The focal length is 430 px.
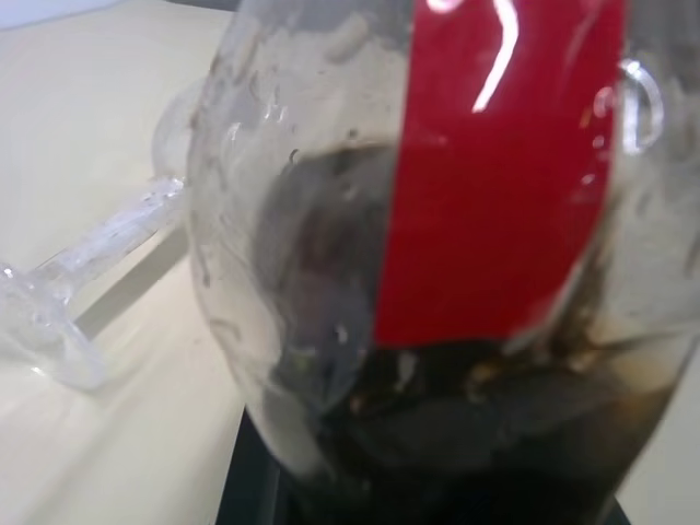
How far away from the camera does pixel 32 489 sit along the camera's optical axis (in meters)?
0.130

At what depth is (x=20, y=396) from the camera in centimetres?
15.3

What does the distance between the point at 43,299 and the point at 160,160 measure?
0.086m

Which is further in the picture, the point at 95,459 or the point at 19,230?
the point at 19,230

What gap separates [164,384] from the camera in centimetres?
15.7

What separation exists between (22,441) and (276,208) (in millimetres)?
114

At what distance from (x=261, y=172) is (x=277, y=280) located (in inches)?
1.67

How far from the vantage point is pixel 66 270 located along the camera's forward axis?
0.145m

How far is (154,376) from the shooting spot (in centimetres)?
15.9

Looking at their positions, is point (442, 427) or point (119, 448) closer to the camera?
point (442, 427)

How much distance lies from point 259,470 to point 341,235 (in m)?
0.095

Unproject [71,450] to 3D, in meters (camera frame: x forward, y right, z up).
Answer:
(0.139, -0.091, -0.061)

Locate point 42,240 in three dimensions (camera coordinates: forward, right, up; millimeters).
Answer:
(218, -158, 13)

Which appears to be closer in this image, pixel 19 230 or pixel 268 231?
pixel 268 231

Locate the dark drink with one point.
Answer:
[438,438]

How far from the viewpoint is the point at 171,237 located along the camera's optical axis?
218mm

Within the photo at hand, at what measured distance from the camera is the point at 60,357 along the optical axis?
0.158 meters

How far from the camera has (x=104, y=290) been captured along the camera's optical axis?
19.1 centimetres
